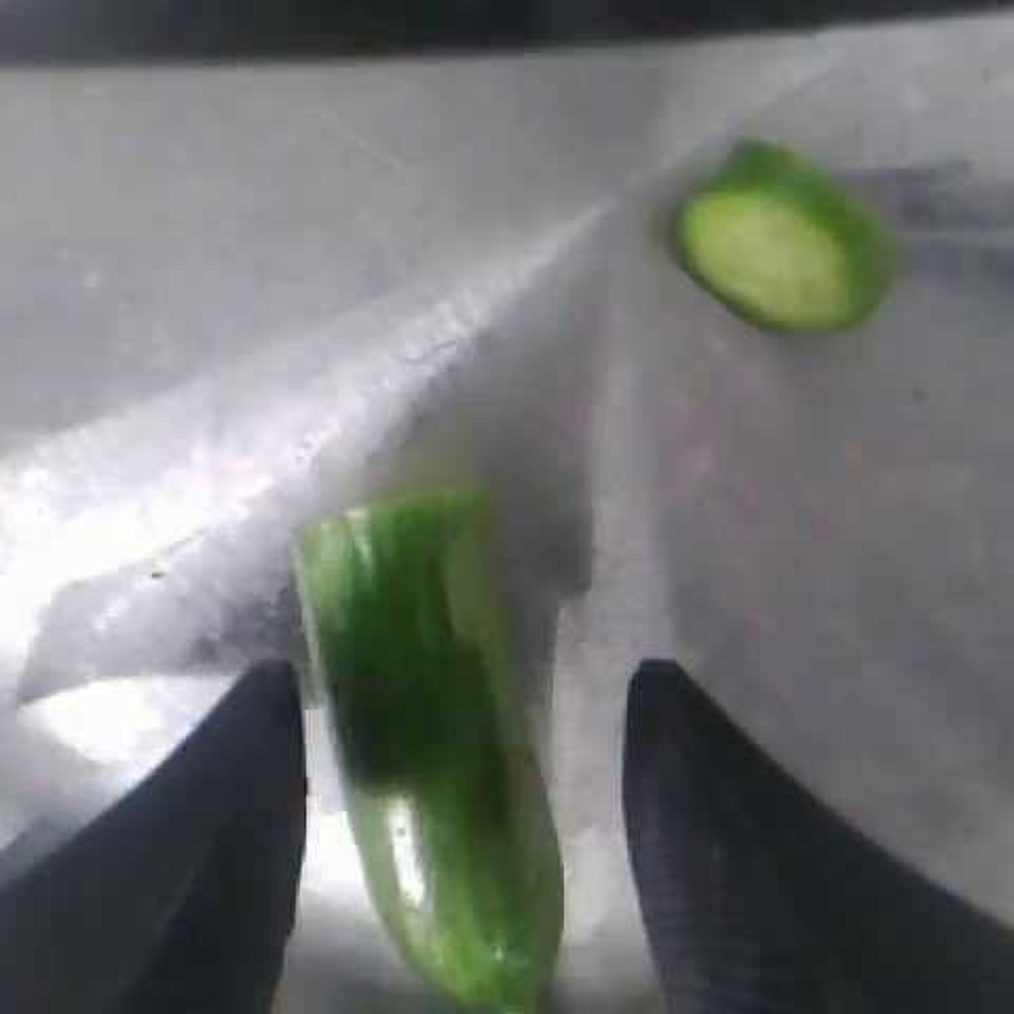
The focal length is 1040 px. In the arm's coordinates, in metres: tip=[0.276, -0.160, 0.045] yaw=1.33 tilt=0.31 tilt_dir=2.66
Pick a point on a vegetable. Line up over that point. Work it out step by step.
Vegetable: pixel (778, 237)
Spot straight below the gripper: (468, 737)
Gap right in the image ≈ 0.038 m
Gap up in the image ≈ 0.059 m
Image right, in the arm's axes = (cos(yaw), sin(yaw)) = (cos(1.33), sin(1.33)) = (0.238, 0.971)
Image up, in the arm's axes = (-sin(yaw), cos(yaw)) = (-0.971, 0.238)
Move = gap right × image right + gap up × image up = 0.038 × (0.238, 0.971) + 0.059 × (-0.971, 0.238) = (-0.048, 0.051) m
Goal = tip + move = (0.276, -0.160) + (-0.048, 0.051) = (0.228, -0.109) m
Length of the move = √((-0.048)² + 0.051²) = 0.070 m
Already lined up (within 0.02 m)? 0.070 ≥ 0.02, so no
